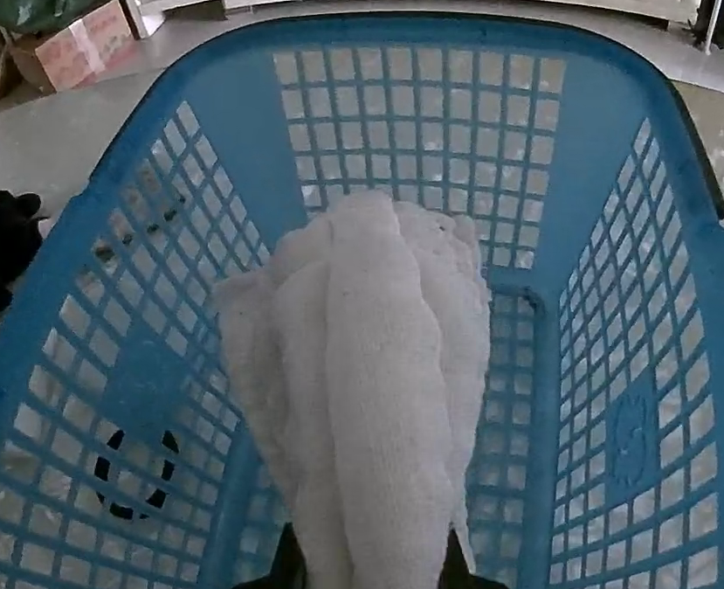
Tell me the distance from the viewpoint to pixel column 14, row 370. approx. 111 millimetres
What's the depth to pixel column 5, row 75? approx. 1514 millimetres
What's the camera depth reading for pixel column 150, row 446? approx. 168 millimetres
